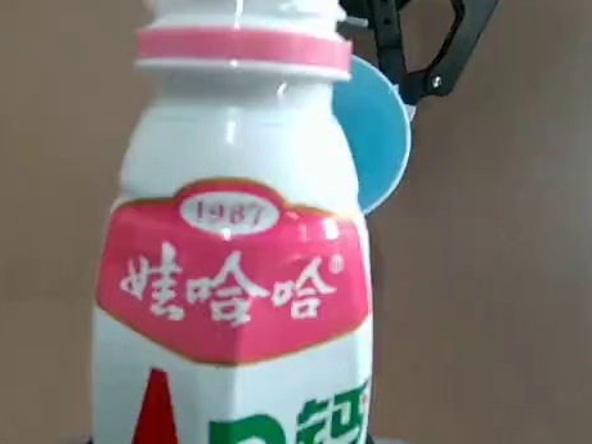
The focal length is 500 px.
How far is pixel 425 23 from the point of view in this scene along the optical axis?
31.5 cm

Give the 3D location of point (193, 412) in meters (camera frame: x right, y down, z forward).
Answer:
(-0.016, 0.030, 0.076)

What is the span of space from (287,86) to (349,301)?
37mm

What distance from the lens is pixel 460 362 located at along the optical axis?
26.5 cm

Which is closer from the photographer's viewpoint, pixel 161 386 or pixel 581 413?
pixel 161 386

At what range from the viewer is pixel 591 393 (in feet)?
0.88

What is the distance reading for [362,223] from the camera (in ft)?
0.32

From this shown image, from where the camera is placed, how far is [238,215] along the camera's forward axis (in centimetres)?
7.6

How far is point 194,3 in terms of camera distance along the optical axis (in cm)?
8.0

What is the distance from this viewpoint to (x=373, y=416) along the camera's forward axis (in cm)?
25.4

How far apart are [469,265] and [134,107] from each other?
208 mm

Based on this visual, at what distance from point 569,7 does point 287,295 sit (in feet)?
1.10

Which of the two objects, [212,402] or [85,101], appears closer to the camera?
[212,402]

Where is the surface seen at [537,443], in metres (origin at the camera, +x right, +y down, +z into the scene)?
(0.124, 0.114, 0.258)

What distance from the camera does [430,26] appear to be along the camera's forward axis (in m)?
0.32

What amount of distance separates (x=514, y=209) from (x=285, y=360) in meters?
0.25

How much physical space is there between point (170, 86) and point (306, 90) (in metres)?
0.02

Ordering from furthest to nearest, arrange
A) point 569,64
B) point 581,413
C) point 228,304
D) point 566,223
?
point 569,64, point 566,223, point 581,413, point 228,304

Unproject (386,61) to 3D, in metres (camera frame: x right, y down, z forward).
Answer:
(0.041, -0.073, 0.232)

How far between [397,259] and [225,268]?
212 millimetres

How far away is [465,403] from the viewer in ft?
0.85

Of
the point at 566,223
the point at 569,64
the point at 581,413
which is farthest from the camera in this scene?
the point at 569,64

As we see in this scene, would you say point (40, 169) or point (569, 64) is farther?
point (569, 64)
